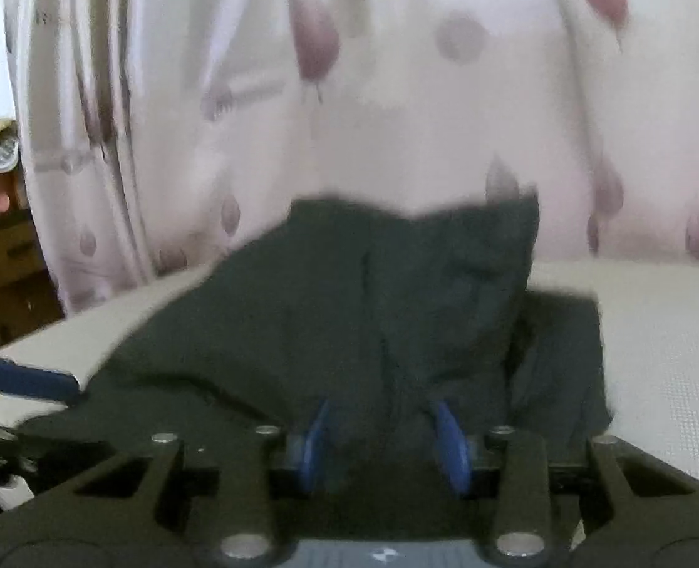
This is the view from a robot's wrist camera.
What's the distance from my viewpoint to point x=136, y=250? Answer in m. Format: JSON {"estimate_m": 0.957}
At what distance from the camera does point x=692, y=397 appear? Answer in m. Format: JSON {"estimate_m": 0.274}
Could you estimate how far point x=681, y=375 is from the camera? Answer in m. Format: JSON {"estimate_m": 0.304}
